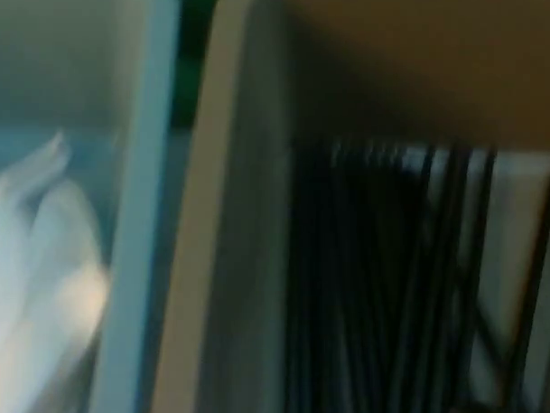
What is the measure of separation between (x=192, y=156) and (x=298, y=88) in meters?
0.10

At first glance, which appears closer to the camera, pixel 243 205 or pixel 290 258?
pixel 243 205

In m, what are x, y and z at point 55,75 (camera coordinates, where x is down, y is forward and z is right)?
(-0.060, 0.377, -0.101)

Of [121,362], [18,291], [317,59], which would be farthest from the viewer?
[317,59]

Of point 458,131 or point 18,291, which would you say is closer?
point 18,291

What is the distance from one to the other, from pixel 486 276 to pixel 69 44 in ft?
0.70

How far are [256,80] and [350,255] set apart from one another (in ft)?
0.31

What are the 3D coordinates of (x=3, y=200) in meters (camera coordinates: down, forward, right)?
(-0.003, 0.358, -0.120)

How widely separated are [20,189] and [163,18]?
10.8cm

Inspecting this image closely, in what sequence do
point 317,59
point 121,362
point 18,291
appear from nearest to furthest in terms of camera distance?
point 121,362
point 18,291
point 317,59

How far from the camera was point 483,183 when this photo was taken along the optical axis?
400 mm

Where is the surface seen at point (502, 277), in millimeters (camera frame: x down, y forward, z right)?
(33, 375, 103)

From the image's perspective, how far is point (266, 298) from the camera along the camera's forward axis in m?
0.36

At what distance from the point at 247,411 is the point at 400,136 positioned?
6.31 inches

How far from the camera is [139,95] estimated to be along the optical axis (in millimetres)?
311

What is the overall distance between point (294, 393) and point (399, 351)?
49mm

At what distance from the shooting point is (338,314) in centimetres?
36.2

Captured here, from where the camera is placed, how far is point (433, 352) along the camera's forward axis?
13.88 inches

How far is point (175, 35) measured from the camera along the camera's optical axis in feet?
1.09

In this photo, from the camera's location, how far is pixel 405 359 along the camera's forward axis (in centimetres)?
34.9

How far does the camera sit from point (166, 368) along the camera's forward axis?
25.2 centimetres

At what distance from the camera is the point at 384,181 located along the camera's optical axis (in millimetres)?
401
